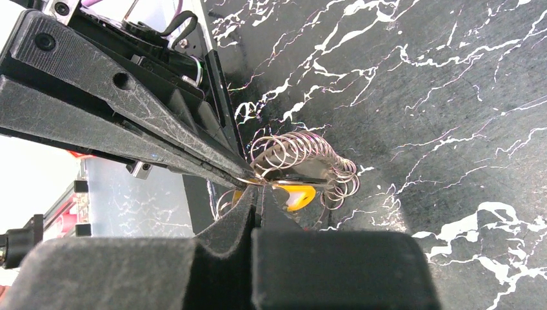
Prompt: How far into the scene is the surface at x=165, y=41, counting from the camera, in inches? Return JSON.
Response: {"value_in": 13.7}

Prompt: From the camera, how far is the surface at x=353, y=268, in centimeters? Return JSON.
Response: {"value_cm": 3.1}

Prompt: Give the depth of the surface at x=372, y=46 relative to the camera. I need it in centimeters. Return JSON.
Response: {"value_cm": 25.8}

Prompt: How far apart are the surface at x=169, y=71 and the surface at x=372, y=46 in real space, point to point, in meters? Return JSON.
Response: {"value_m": 0.183}

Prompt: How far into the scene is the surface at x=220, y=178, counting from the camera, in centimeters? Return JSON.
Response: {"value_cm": 14.8}

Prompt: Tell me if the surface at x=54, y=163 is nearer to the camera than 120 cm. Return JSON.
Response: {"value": true}

